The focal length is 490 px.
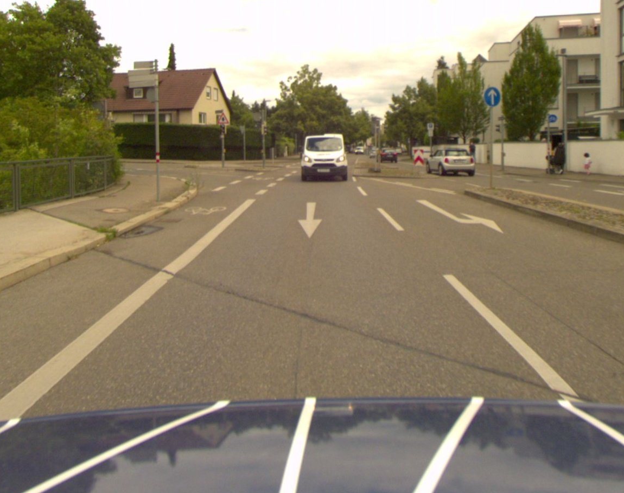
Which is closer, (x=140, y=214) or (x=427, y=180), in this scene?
(x=140, y=214)

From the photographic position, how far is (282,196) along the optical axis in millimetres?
15847

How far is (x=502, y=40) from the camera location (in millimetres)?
50000

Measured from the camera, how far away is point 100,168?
49.7ft

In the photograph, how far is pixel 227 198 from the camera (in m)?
15.7

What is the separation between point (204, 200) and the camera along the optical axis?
49.5 feet

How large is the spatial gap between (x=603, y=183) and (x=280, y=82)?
124 feet

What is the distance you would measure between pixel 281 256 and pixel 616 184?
666 inches

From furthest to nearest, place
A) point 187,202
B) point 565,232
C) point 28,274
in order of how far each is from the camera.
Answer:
point 187,202 > point 565,232 > point 28,274

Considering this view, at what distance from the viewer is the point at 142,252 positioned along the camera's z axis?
8239 millimetres

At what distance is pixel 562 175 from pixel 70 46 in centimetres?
2346

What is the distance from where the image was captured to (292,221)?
11.0 m

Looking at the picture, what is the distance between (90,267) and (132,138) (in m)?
36.1

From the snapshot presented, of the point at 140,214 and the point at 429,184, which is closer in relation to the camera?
the point at 140,214

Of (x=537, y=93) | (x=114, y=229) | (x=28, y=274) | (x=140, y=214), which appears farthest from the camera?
(x=537, y=93)

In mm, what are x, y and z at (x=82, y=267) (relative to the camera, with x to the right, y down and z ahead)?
(-3307, 262, 7310)

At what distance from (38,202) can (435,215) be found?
33.8 ft

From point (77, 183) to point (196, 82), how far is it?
38306mm

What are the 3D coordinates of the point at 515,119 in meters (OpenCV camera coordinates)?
(14.74, -9.21, 34.71)

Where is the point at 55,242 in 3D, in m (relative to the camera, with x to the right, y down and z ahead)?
(-4.37, -0.11, 8.53)

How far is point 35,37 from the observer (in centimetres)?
2035

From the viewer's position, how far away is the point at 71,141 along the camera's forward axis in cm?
1627

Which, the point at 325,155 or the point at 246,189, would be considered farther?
the point at 325,155
